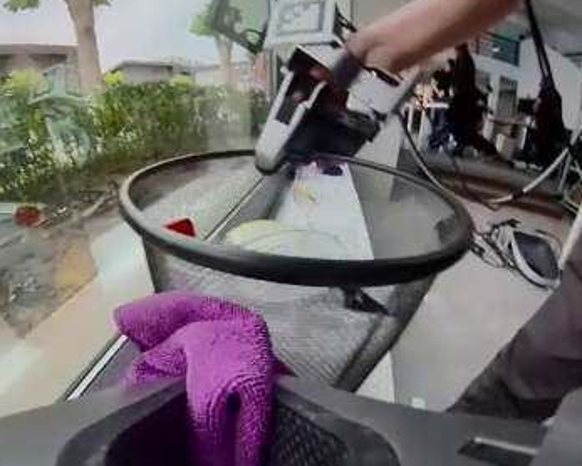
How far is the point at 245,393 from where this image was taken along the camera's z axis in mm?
71

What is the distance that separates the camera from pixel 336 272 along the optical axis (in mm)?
106

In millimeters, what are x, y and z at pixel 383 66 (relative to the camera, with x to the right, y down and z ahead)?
(99, -164, 237)

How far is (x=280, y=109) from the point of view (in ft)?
0.783

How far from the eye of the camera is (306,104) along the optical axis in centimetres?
23.8

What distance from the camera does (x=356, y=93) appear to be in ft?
0.770

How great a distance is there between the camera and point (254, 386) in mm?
72

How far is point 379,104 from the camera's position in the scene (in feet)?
0.785

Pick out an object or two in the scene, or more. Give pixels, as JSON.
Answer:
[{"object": "bin", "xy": [299, 269]}, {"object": "cloth", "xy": [217, 372]}]

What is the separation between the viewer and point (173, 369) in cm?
7.9
